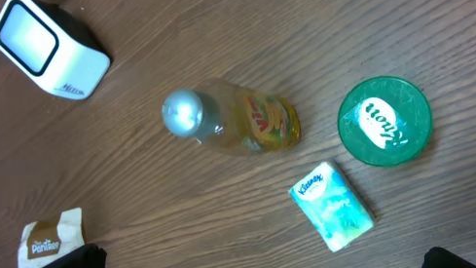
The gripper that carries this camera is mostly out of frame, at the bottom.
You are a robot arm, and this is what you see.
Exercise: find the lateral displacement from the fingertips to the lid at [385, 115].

Roughly 79mm right.

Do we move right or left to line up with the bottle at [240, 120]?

Going by the photo, left.

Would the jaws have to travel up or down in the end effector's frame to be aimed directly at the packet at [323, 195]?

You'd move down.

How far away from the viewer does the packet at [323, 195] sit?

Estimated at 298mm.

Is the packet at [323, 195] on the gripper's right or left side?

I'm going with right.

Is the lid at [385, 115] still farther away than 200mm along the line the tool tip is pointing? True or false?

False.

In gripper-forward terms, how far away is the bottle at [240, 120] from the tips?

Roughly 146mm.

